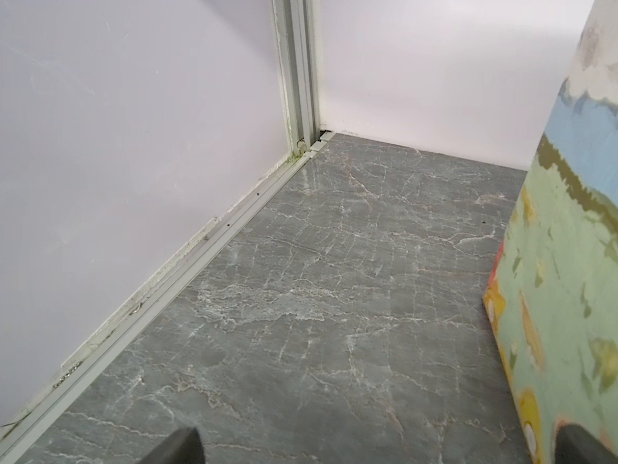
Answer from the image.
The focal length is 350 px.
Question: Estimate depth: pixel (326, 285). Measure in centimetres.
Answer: Around 27.5 centimetres.

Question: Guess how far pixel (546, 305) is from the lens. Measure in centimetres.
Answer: I'd say 15.4 centimetres.

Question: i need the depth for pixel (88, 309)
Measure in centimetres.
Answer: 30.9 centimetres.

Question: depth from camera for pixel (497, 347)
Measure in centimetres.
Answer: About 21.5 centimetres from the camera.

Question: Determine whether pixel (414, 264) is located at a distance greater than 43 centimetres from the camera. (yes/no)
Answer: no

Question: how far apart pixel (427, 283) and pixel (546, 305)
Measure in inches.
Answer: approx 4.4 inches

